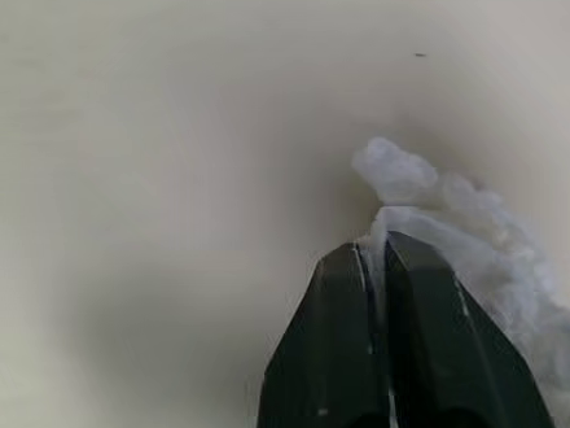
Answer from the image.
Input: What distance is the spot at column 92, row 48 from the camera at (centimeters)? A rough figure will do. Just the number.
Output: 12
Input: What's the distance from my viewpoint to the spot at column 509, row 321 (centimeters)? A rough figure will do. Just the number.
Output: 9
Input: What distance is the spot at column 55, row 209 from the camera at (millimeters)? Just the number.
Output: 107
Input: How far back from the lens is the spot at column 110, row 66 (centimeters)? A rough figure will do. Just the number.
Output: 12
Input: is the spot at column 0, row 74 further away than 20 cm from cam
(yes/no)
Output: No
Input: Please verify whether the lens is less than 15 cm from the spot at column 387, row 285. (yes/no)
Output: Yes
